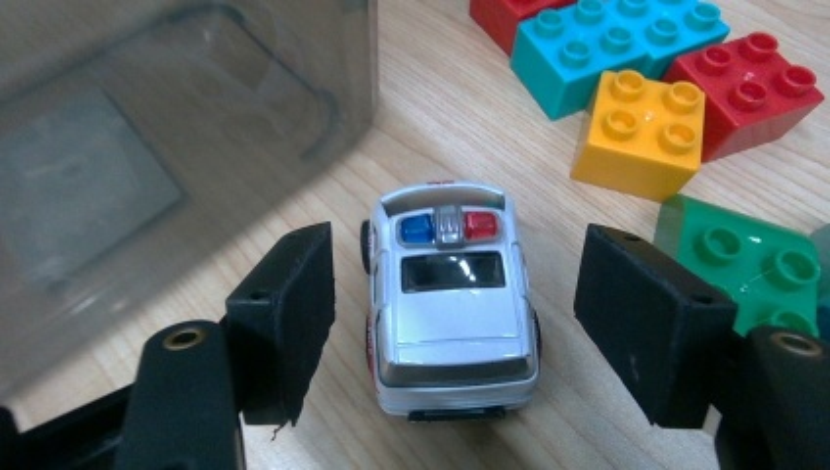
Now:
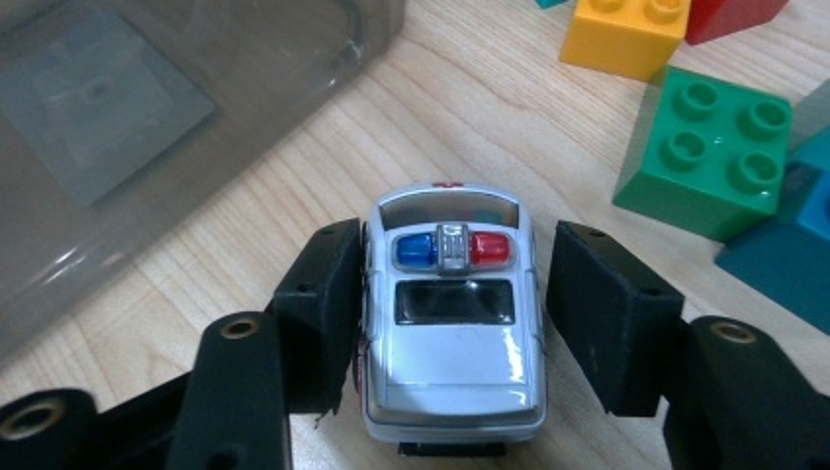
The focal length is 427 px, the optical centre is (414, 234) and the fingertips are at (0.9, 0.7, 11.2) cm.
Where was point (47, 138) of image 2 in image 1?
[14, 215]
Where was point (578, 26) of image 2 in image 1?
[589, 152]
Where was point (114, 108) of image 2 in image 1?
[88, 192]
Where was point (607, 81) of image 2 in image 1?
[620, 200]
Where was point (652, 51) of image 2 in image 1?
[667, 179]
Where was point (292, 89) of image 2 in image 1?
[266, 174]
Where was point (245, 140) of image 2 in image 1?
[214, 224]
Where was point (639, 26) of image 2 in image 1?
[653, 156]
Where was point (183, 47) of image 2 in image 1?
[160, 131]
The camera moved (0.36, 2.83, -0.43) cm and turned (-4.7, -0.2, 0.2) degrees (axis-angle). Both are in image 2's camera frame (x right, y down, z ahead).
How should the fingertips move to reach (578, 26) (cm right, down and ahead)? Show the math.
Match in image 1: (589, 152)
Lens distortion: small
With the camera's turn undone = (589, 152) rotated by (4.7, 0.2, -0.2) degrees = (594, 114)
Disparity in y = 114 − 26 = 88 px
Pixels from centre = 114 − 234 = -120 px
Depth = (focal length × move down − pixels from centre × move ahead) / disparity = (427 × 2.83 − (-120) × (-0.43)) / 88 = (1208.41 − 51.6) / 88 = 1156.81 / 88 = 13.1 cm
Right of the camera = (x − centre x) × depth / focal length = (578 − 414) × 13.1 / 427 = 5.0 cm
Down from the camera = (y − centre y) × depth / focal length = (26 − 234) × 13.1 / 427 = -6.4 cm
Offset = (right, down, depth) − fingertips = (5.0, -6.4, 13.1) − (0.9, 0.7, 11.2) = (4.1, -7.1, 1.9) cm
Between the fingers? no
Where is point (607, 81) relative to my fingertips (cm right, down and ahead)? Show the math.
Match in image 1: (620, 200)
Lens distortion: small
With the camera's turn undone = (620, 200) rotated by (4.7, 0.2, -0.2) degrees = (624, 164)
Disparity in y = 164 − 81 = 83 px
Pixels from centre = 164 − 234 = -70 px
Depth = (focal length × move down − pixels from centre × move ahead) / disparity = (427 × 2.83 − (-70) × (-0.43)) / 83 = (1208.41 − 30.1) / 83 = 1178.31 / 83 = 14.2 cm
Right of the camera = (x − centre x) × depth / focal length = (607 − 414) × 14.2 / 427 = 6.4 cm
Down from the camera = (y − centre y) × depth / focal length = (81 − 234) × 14.2 / 427 = -5.1 cm
Offset = (right, down, depth) − fingertips = (6.4, -5.1, 14.2) − (0.9, 0.7, 11.2) = (5.5, -5.8, 3.0) cm
Between the fingers? no
